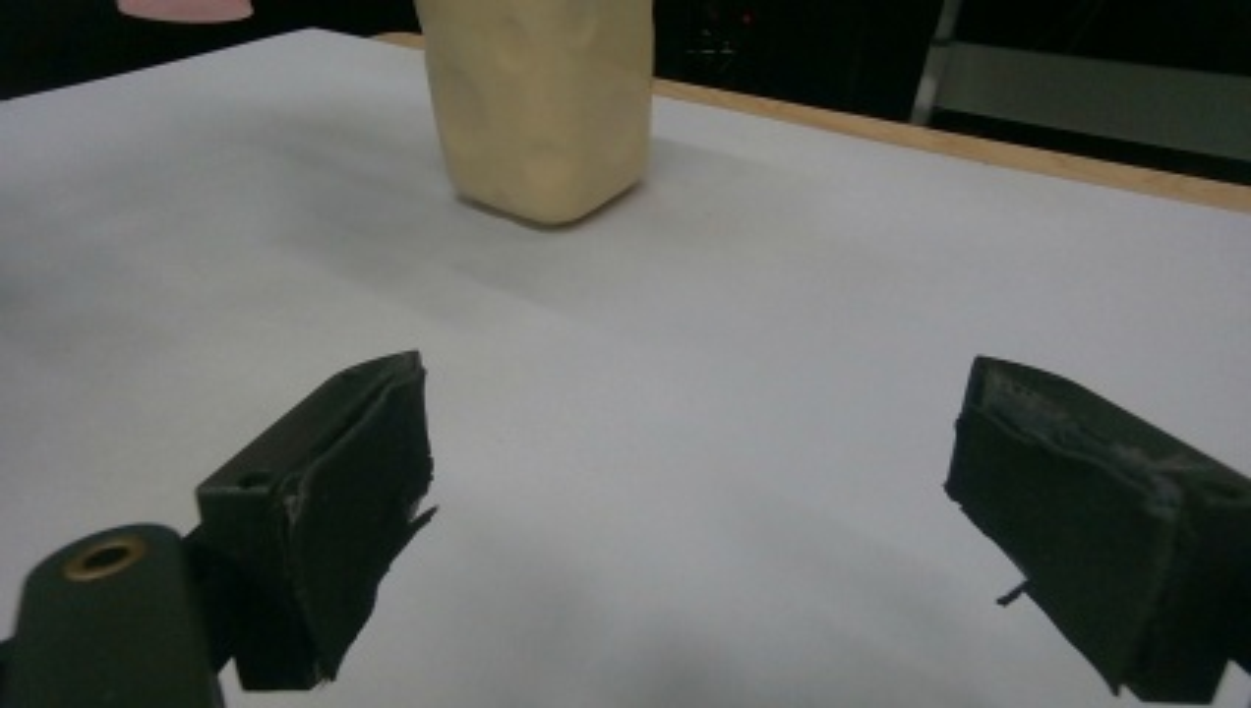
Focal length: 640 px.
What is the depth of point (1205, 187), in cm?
37.1
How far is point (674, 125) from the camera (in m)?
0.405
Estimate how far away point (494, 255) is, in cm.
28.3
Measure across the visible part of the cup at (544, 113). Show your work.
Actual span ≈ 9.9 cm
Edge pixels: (435, 113), (650, 113)
Apparent span = 650 - 435 = 215 px
